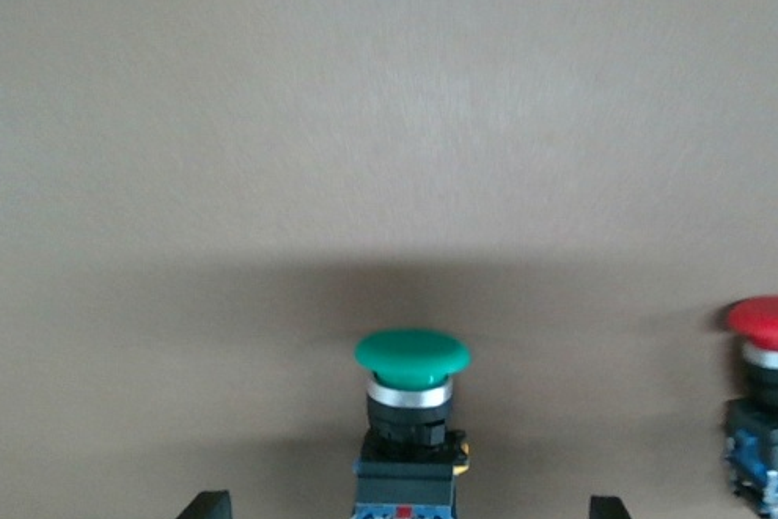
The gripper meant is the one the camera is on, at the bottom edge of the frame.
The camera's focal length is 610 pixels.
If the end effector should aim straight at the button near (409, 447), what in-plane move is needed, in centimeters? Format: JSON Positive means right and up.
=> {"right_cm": -0.5, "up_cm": 0.1}
